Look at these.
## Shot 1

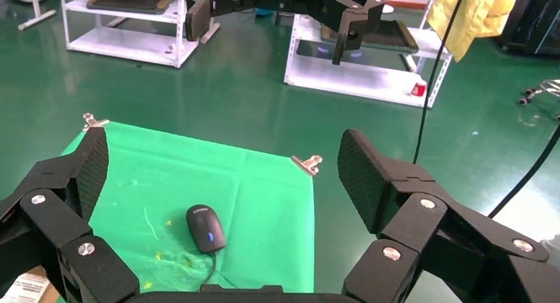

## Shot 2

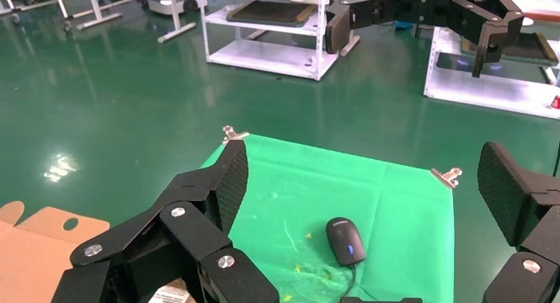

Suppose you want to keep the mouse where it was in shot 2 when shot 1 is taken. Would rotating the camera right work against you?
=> Yes.
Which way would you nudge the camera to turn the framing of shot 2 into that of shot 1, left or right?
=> Right.
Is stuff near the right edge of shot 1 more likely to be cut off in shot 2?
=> Yes.
